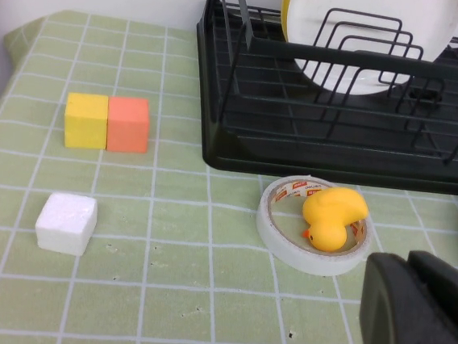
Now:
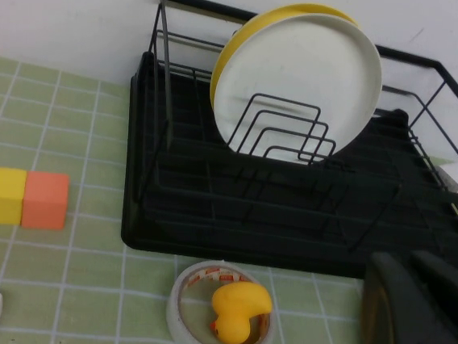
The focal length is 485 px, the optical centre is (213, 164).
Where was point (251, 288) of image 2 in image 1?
[345, 192]
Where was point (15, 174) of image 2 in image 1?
[98, 98]
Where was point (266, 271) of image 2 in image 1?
[355, 188]
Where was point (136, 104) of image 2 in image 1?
[205, 43]
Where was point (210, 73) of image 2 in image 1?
[276, 11]
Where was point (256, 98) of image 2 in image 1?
[331, 14]
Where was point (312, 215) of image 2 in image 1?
[400, 133]
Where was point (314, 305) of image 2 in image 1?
[411, 219]
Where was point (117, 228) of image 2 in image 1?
[198, 151]
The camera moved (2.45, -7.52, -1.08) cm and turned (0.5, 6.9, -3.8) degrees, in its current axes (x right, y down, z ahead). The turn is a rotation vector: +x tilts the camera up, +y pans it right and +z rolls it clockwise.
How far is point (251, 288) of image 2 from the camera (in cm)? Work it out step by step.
In image 1: (345, 192)
Lens distortion: small
With the camera's turn undone = (345, 192) rotated by (-0.5, -6.9, 3.8) degrees = (282, 202)
Parallax in y = 202 - 288 = -86 px
Pixels from centre = 202 - 164 = 38 px
Depth = (focal length · move down - pixels from centre · move ahead) / parallax = (485 · (-7.52) - 38 · (-1.08)) / (-86) = (-3647.2 - (-41.04)) / (-86) = -3606.16 / (-86) = 41.9 cm
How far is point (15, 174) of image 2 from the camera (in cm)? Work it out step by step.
In image 1: (98, 98)
Lens distortion: small
With the camera's turn undone = (98, 98) rotated by (-0.5, -6.9, 3.8) degrees = (39, 90)
Parallax in y = 90 - 174 = -84 px
Pixels from centre = 90 - 164 = -74 px
Depth = (focal length · move down - pixels from centre · move ahead) / parallax = (485 · (-7.52) - (-74) · (-1.08)) / (-84) = (-3647.2 - 79.92) / (-84) = -3727.12 / (-84) = 44.4 cm
